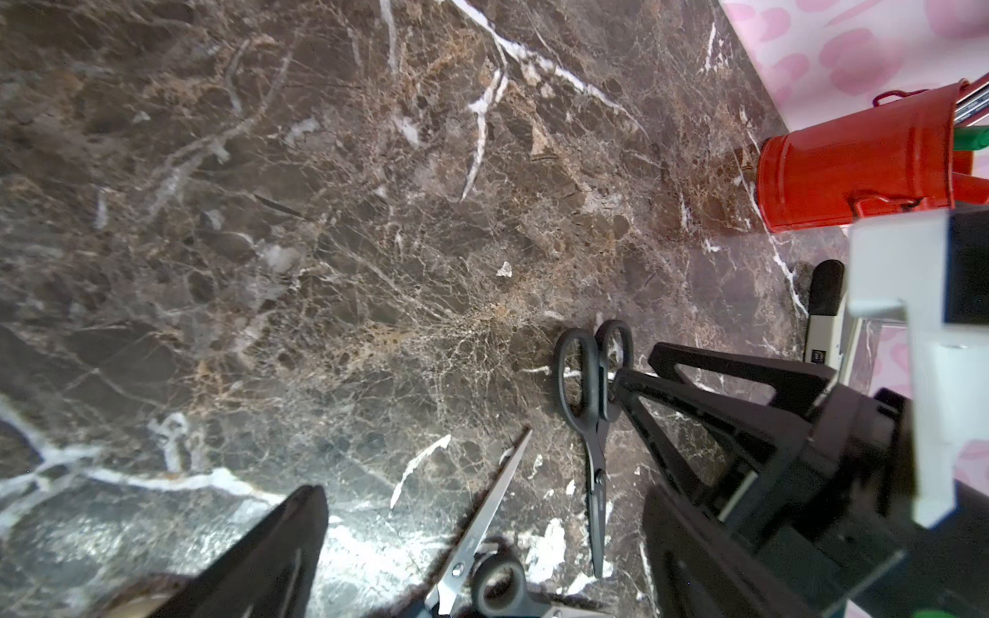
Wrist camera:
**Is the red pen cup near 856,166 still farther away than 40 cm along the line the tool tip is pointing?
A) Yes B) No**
B) No

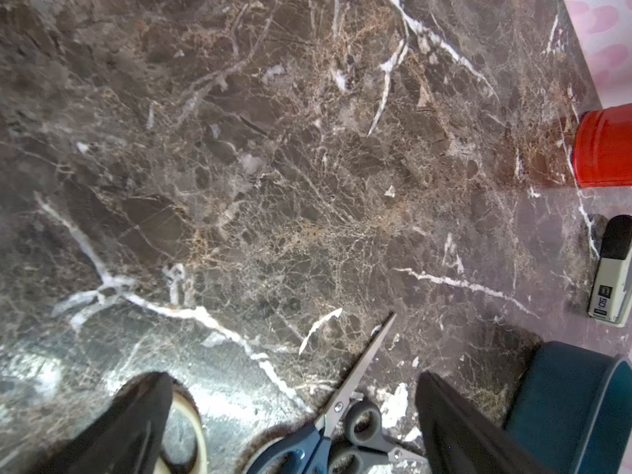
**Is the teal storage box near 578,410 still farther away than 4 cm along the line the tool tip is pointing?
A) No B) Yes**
B) Yes

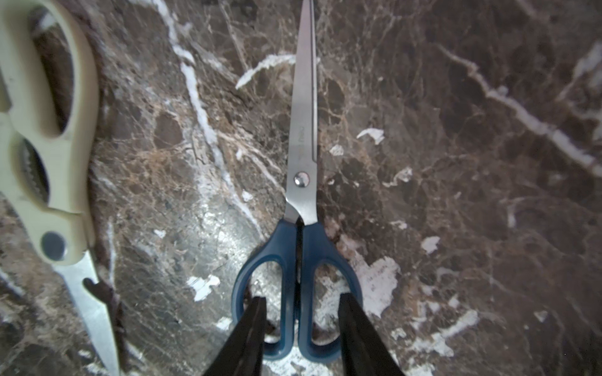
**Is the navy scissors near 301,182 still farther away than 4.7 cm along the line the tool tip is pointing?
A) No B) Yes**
A) No

